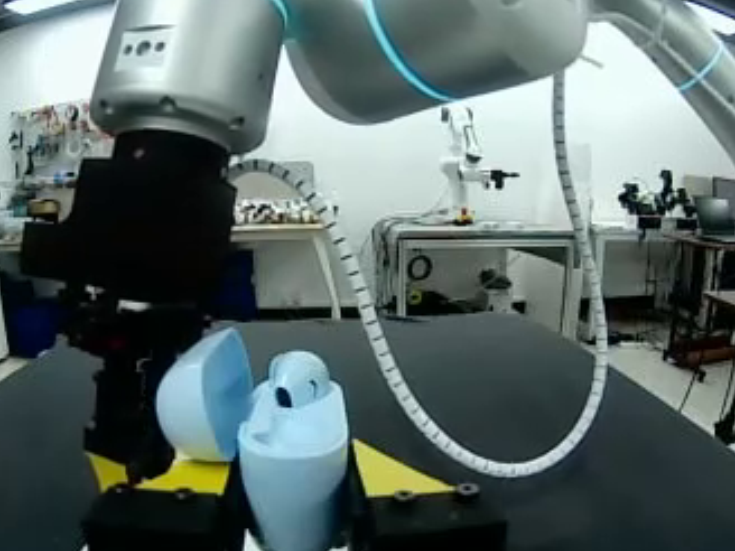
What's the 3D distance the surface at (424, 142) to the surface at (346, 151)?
53 centimetres
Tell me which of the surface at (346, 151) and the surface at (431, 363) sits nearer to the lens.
the surface at (431, 363)
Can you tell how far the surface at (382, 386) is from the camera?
47 centimetres
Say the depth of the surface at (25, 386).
41 centimetres
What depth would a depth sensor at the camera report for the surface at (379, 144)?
305 centimetres
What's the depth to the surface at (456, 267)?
316 centimetres
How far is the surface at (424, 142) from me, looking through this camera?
307 centimetres
